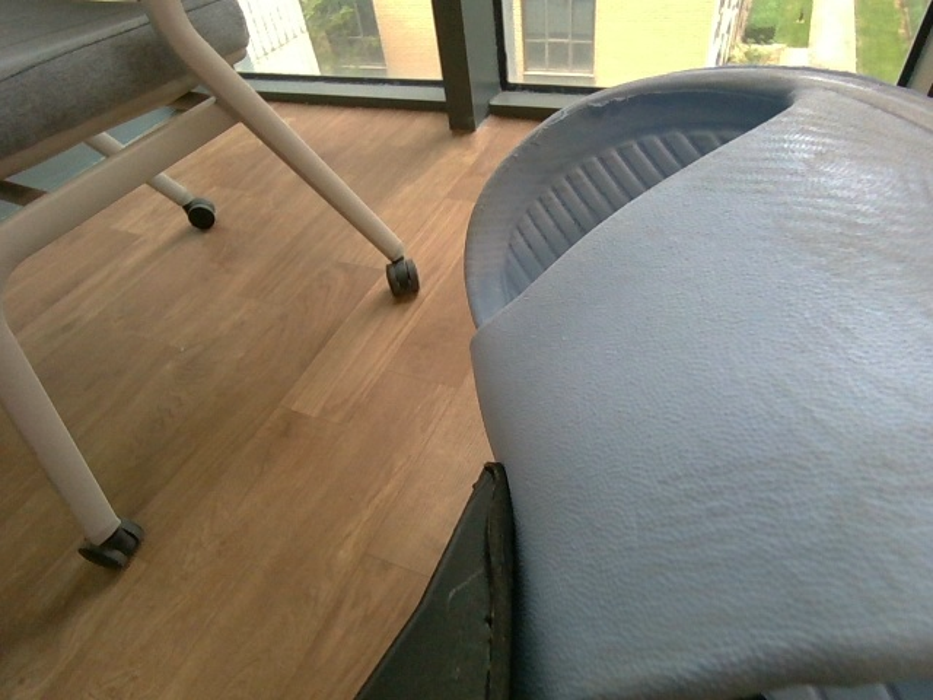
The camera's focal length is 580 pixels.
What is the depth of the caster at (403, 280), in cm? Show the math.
Actual span ≈ 5.8 cm
Edge pixels: (398, 260), (407, 296)
Span in the image = √((407 − 398)² + (296 − 260)²) = 37 px
Depth = focal length × actual span / span in the image = 580 × 5.8 / 37 = 90.9 cm
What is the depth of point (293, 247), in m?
1.052
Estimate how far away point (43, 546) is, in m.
0.697
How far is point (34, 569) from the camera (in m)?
0.677
